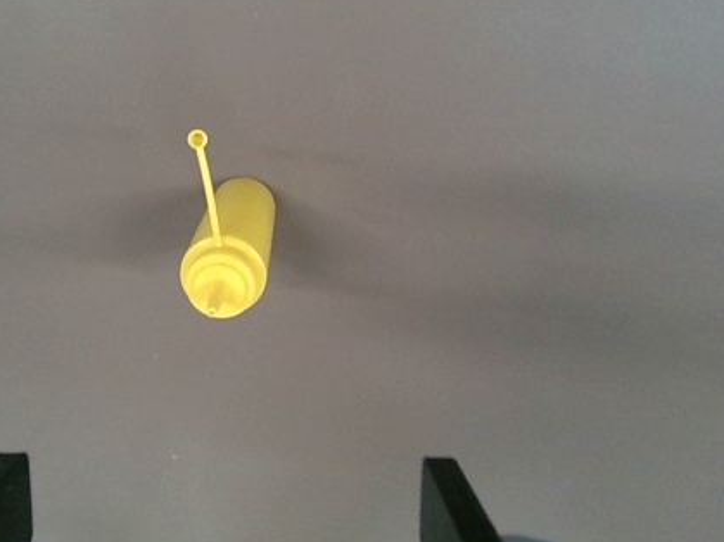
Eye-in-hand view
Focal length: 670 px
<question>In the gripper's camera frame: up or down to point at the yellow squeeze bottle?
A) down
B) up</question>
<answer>B</answer>
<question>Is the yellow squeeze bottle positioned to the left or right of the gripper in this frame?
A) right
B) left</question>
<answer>B</answer>
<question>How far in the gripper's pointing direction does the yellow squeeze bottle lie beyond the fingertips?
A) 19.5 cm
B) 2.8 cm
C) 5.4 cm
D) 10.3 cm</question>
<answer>A</answer>
